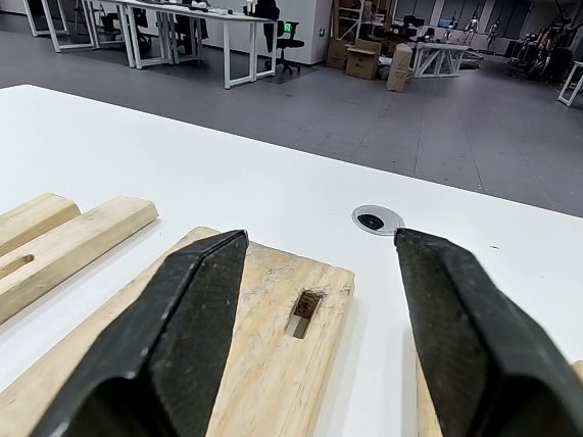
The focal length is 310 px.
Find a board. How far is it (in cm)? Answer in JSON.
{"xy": [33, 269], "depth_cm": 20.2}
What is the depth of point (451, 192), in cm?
42.4
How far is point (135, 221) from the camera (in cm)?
26.7
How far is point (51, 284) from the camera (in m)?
0.213
